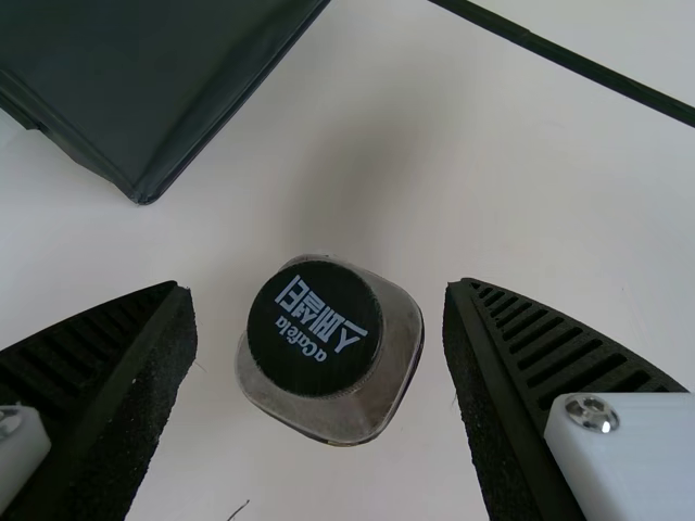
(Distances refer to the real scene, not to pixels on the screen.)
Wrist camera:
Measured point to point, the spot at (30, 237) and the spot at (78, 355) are 283 mm apart.
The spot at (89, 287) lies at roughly 292 mm from the camera.
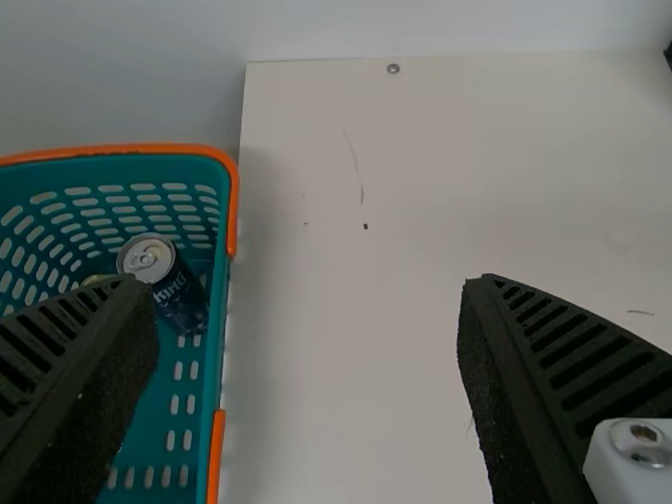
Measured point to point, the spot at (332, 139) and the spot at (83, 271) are 336 mm apart.
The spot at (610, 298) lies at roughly 459 mm from the camera.
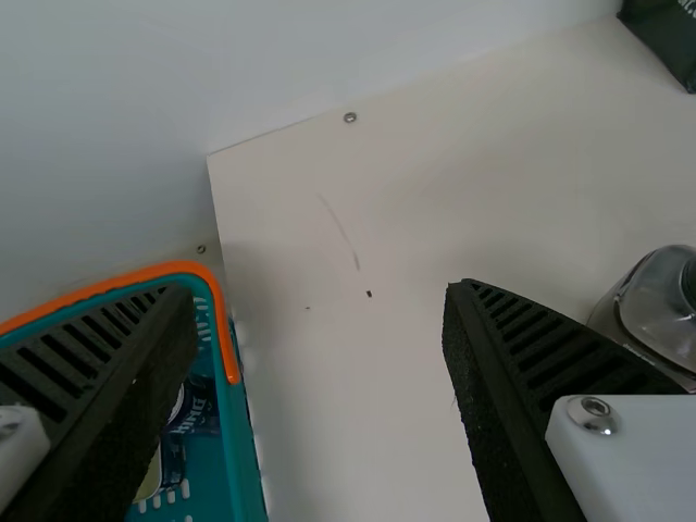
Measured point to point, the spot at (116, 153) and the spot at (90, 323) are 414 mm apart.
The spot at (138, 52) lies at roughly 365 mm from the camera.
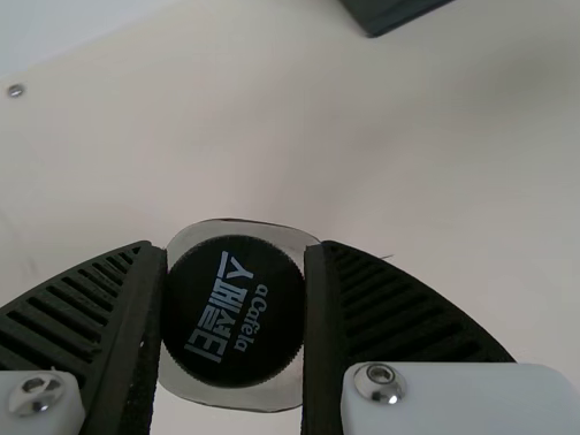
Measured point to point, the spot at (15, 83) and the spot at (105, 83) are 84 mm apart.
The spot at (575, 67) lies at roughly 427 mm from the camera.
